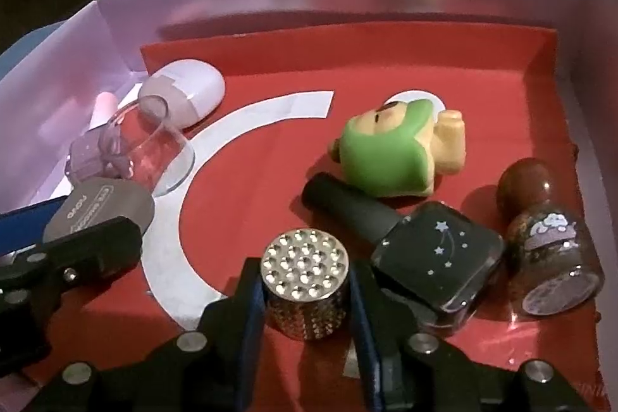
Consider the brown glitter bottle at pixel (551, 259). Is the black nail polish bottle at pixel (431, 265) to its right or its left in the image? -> left
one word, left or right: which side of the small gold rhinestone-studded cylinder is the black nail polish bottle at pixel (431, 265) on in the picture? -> right
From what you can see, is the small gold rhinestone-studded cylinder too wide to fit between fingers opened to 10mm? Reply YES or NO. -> YES
